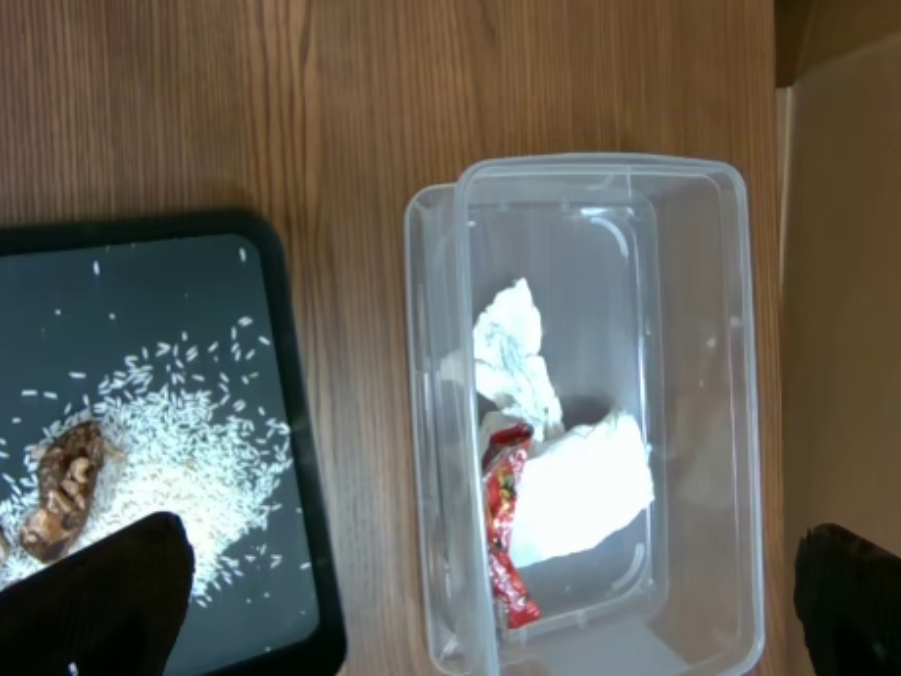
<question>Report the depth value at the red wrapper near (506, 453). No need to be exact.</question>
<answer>0.37 m</answer>
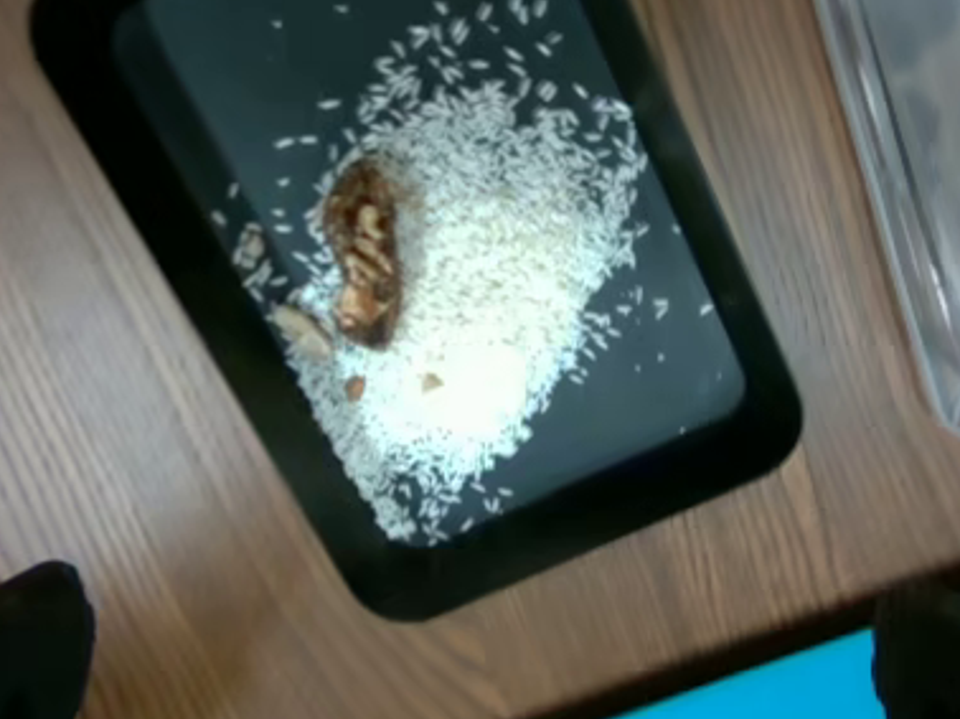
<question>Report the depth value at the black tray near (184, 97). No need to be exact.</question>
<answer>0.31 m</answer>
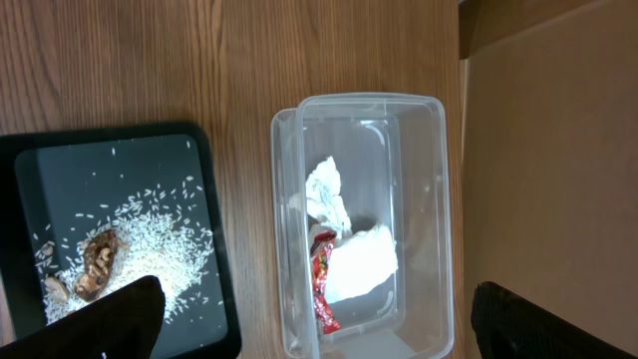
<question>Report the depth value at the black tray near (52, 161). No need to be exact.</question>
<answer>0.32 m</answer>
